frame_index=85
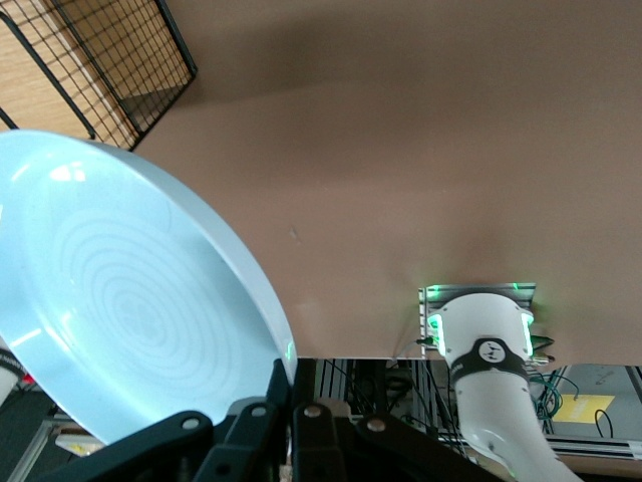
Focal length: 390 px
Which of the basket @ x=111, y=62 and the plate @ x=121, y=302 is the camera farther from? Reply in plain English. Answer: I'd go with the basket.
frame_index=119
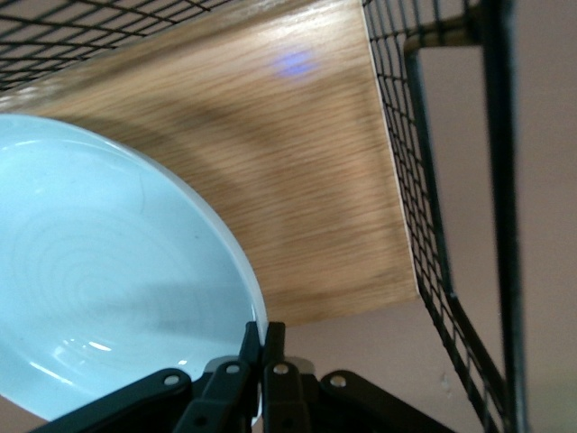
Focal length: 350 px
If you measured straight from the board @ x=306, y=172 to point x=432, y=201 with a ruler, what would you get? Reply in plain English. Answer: That's roughly 0.20 m.
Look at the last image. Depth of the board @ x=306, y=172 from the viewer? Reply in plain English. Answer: Depth: 0.17 m.
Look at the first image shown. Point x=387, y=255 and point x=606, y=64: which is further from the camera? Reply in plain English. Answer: Point x=387, y=255 is further away.
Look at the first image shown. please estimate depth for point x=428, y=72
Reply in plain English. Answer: The camera is 0.43 m from point x=428, y=72.
